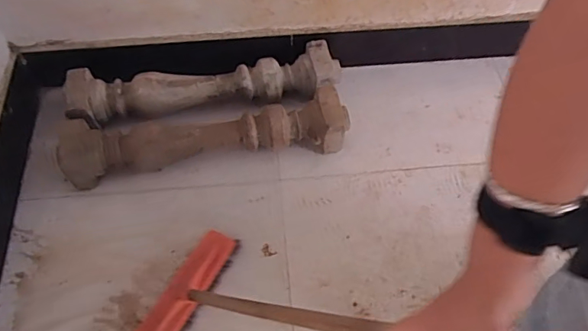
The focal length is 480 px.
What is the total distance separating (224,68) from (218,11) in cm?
13.4

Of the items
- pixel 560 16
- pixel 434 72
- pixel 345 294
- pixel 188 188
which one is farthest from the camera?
pixel 434 72

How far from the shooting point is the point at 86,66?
3.591 ft

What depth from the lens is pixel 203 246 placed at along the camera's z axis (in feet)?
3.118

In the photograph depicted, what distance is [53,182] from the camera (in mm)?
1065

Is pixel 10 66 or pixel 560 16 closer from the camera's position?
pixel 560 16

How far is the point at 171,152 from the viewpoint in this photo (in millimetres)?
1032

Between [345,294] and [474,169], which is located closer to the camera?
[345,294]

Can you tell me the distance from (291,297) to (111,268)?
1.197ft

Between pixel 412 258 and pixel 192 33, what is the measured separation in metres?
0.688

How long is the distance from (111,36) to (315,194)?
583 millimetres

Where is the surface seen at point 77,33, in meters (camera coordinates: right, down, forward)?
(-0.487, -0.296, 1.087)

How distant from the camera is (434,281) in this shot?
961 mm

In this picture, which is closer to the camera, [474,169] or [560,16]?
[560,16]

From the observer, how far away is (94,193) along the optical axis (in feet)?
3.437

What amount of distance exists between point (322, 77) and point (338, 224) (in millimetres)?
333

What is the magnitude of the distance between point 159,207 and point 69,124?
0.254 meters

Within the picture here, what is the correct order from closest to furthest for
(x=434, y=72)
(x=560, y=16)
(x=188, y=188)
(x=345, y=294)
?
(x=560, y=16) → (x=345, y=294) → (x=188, y=188) → (x=434, y=72)

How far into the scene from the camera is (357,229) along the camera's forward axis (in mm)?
1017

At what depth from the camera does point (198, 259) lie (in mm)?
934

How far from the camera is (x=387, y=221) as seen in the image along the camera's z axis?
1.020 metres

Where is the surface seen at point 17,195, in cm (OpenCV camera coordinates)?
(-59.7, 6.5, 104.2)

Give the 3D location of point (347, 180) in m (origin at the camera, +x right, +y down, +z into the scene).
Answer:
(0.119, 0.033, 1.071)
